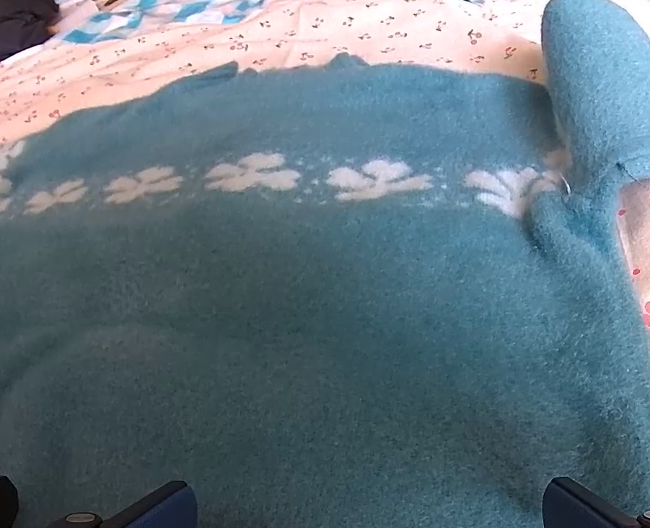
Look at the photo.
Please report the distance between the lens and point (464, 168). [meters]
Approximately 0.276 m
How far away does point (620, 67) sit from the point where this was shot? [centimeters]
Approximately 23.3 cm
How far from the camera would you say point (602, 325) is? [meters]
Approximately 0.181 m
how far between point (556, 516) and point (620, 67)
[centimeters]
Approximately 22.7 cm
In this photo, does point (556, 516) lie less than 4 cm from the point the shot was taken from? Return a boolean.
False
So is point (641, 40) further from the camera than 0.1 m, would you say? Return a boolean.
True
